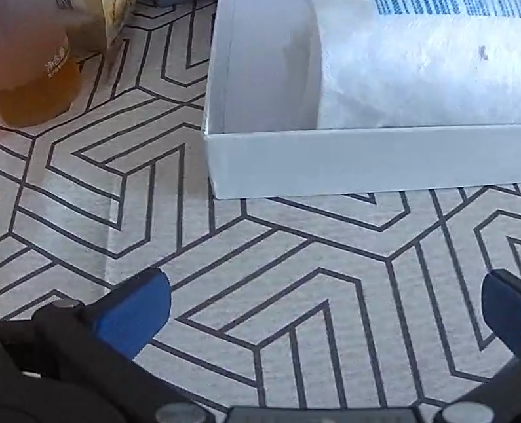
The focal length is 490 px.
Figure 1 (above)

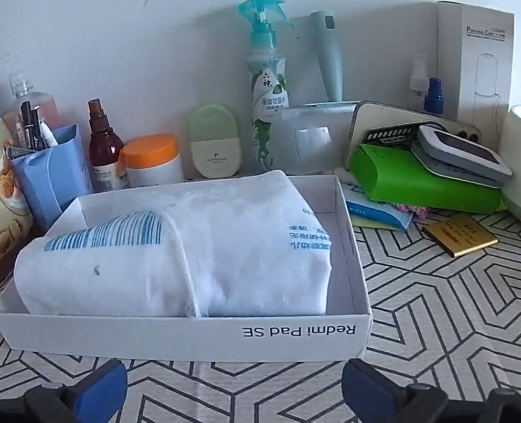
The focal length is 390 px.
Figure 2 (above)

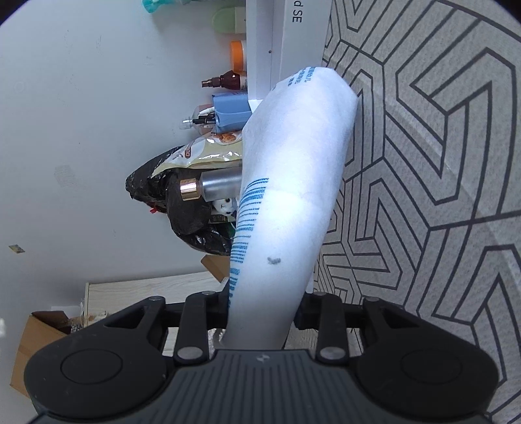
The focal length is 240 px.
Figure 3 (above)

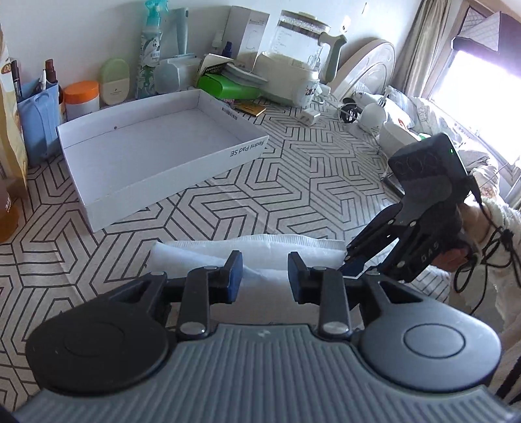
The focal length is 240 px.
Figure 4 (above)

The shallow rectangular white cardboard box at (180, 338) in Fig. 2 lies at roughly 8.8 inches from the camera.
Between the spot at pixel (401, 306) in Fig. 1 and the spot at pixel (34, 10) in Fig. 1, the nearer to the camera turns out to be the spot at pixel (401, 306) in Fig. 1.
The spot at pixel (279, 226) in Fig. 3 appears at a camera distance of 4.1 inches.
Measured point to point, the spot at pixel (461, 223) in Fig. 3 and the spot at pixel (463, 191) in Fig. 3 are 0.7 inches apart.
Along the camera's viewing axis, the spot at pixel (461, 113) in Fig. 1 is 6.8 inches out.
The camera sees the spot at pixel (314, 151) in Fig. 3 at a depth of 4.6 inches.
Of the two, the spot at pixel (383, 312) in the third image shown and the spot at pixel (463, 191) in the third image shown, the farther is the spot at pixel (463, 191) in the third image shown.
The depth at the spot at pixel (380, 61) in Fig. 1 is 6.2 inches.
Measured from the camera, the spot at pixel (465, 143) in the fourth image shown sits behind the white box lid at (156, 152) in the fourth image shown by 48.4 inches.
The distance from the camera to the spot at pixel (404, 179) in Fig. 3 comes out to 6.1 inches.
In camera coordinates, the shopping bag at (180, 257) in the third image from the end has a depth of 8.5 inches.
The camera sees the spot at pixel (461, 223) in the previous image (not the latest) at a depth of 4.2 inches.
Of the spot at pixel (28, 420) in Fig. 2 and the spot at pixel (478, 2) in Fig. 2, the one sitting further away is the spot at pixel (478, 2) in Fig. 2.
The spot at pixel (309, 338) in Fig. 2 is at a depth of 8.5 inches.
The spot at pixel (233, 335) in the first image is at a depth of 7.1 inches.
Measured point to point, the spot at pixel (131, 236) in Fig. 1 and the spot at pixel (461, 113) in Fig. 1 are 5.7 inches apart.
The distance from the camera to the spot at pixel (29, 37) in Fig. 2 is 15.7 inches.
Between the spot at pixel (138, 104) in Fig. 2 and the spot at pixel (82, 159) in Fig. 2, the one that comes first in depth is the spot at pixel (82, 159) in Fig. 2.
